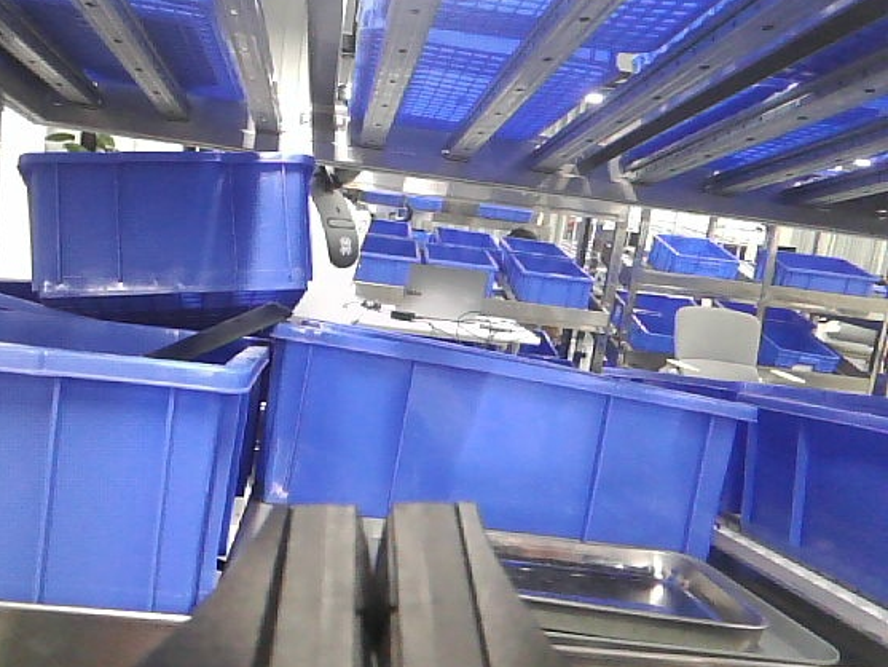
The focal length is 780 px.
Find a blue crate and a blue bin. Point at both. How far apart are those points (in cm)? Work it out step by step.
Blue crate: pixel (546, 442), depth ≈ 76.1 cm
Blue bin: pixel (206, 230), depth ≈ 97.3 cm
Gap across the image ≈ 43.9 cm
Depth gap = 97.3 - 76.1 = 21.2 cm
Distance = sqrt(gap across the image^2 + depth gap^2) = sqrt(43.9^2 + 21.2^2) = 48.8 cm
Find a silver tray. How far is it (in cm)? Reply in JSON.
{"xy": [595, 589], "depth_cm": 68.4}
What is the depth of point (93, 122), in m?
1.257
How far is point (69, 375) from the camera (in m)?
0.466
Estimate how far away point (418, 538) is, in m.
0.104
